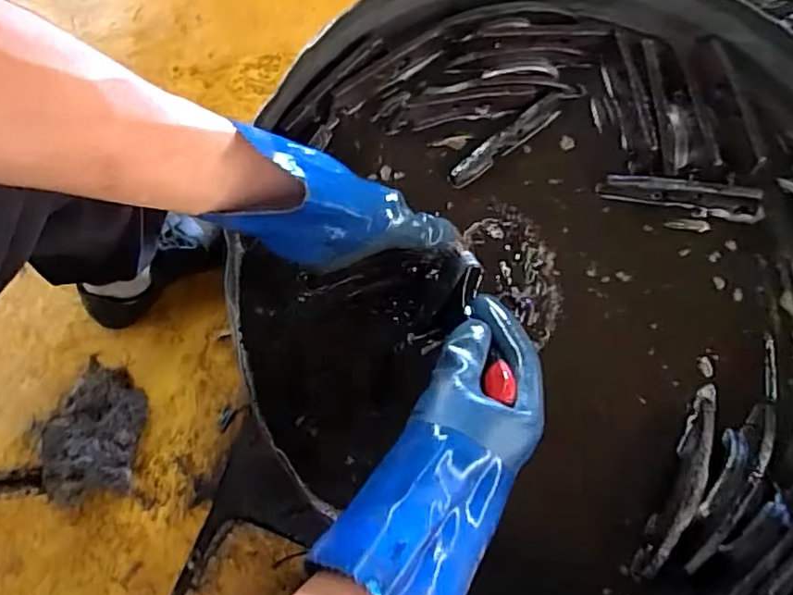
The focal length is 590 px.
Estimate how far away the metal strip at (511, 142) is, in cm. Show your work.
Endpoints: (451, 182), (564, 96)
Physical size ≈ 13.5 cm
Apparent size = √((564 − 451)² + (182 − 96)²) = 142 px
Distance from the camera = focal length × physical size ÷ apparent size = 590 × 13.5 ÷ 142 = 56.1 cm
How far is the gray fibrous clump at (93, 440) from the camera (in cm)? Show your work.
Endpoints: (94, 357), (59, 505)
Physical size ≈ 21.0 cm
Apparent size = √((94 − 59)² + (505 − 357)²) = 152 px
Distance from the camera = focal length × physical size ÷ apparent size = 590 × 21.0 ÷ 152 = 81.5 cm
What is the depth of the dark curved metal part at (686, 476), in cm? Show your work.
Endpoints: (715, 384), (642, 579)
Physical size ≈ 16.6 cm
Apparent size = √((715 − 642)² + (579 − 384)²) = 208 px
Distance from the camera = focal length × physical size ÷ apparent size = 590 × 16.6 ÷ 208 = 47.1 cm
